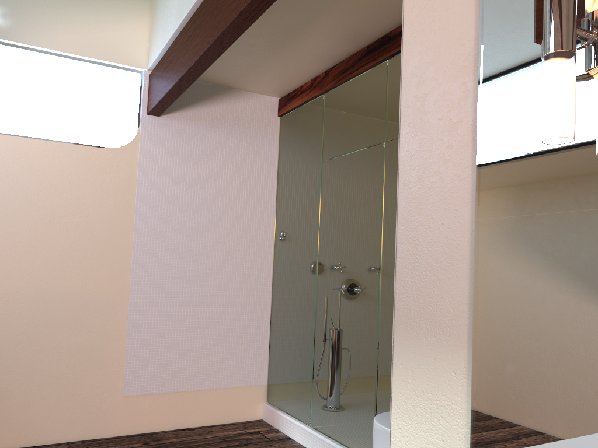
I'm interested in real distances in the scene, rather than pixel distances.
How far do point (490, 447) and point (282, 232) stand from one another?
10.3ft

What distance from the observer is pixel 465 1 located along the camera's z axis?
1.01 meters

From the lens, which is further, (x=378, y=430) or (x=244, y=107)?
(x=244, y=107)

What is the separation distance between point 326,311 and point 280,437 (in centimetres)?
100

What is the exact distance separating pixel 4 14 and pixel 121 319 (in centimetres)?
207

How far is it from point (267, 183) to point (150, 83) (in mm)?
1105

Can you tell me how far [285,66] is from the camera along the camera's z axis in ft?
11.5

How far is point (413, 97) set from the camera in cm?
111

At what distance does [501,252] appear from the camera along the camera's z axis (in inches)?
33.8

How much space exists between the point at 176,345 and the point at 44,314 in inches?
34.9

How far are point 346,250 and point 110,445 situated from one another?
195 centimetres

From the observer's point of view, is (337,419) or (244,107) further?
(244,107)

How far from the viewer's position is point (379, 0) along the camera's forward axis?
264 cm

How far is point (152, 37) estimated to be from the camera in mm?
3594

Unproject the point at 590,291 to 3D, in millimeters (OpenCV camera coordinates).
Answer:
(407, 66, 723)

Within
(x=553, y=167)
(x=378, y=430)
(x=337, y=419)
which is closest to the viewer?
(x=553, y=167)

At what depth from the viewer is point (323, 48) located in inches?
126

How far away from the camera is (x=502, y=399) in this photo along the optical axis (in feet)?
2.77

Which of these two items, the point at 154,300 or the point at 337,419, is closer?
the point at 337,419

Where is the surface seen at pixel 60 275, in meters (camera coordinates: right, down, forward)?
(-1.53, 0.20, 3.31)

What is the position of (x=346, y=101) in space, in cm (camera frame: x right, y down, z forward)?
(30, -91, 329)

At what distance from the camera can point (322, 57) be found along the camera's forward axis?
132 inches

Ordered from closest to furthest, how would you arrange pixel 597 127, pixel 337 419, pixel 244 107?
pixel 597 127
pixel 337 419
pixel 244 107
